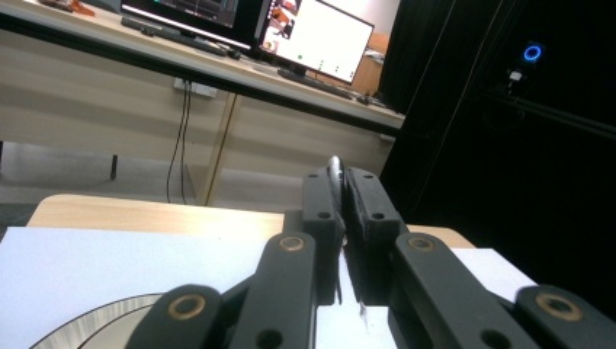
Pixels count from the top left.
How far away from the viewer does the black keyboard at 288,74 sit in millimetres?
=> 1635 mm
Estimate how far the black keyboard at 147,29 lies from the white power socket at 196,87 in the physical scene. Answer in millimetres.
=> 304 mm
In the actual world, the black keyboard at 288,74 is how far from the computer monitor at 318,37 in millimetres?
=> 278 mm
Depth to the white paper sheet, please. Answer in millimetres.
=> 266 mm
